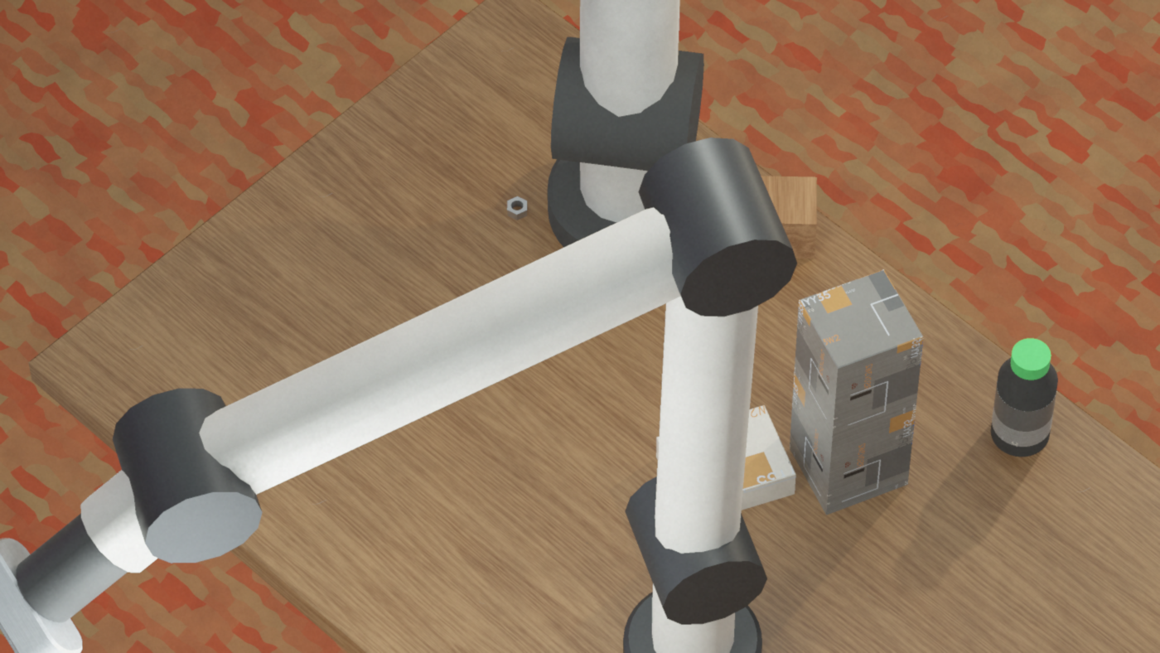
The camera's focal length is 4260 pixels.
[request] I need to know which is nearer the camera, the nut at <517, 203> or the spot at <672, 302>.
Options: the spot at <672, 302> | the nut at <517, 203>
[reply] the spot at <672, 302>
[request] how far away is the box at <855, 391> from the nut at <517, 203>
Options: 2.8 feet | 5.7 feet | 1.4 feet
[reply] 1.4 feet
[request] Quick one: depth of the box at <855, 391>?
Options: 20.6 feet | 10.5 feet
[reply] 10.5 feet
